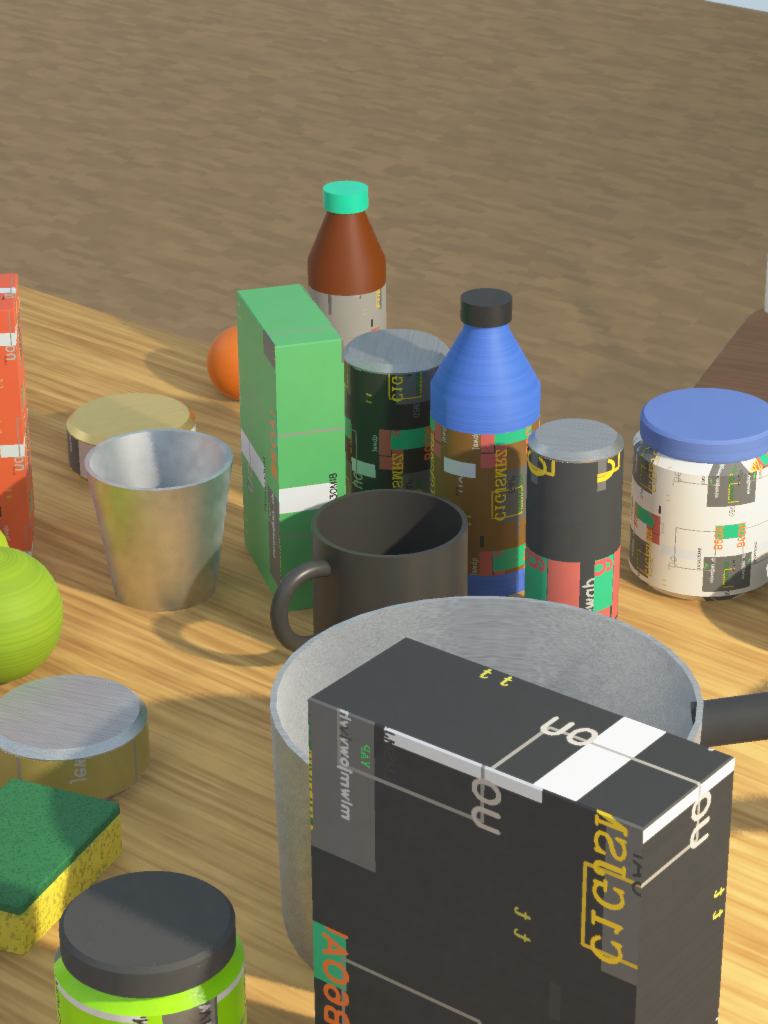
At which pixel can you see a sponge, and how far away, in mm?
[49, 856], 1205 mm

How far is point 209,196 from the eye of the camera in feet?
16.612

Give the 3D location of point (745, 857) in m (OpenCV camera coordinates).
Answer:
(0.179, 0.171, 1.253)

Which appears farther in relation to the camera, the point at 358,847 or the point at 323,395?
the point at 323,395

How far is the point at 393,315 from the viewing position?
4.468 m

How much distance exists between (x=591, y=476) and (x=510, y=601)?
0.141m

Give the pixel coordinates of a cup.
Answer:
(161, 523)

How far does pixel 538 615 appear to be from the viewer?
1254mm

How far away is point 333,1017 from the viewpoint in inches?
41.23

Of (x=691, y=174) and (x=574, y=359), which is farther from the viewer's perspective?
(x=691, y=174)

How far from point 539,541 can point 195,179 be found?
12.653ft

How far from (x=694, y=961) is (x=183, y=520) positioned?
22.40 inches

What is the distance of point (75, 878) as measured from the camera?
1.215 metres

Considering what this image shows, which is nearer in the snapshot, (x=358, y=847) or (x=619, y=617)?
(x=358, y=847)

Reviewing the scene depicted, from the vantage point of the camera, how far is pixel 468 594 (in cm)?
150.4

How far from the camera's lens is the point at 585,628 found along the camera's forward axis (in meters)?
1.246

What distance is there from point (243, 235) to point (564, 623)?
3667 mm

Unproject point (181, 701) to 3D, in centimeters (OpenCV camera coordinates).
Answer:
(-11.2, 10.5, 139.5)

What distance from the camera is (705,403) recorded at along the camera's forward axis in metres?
1.501
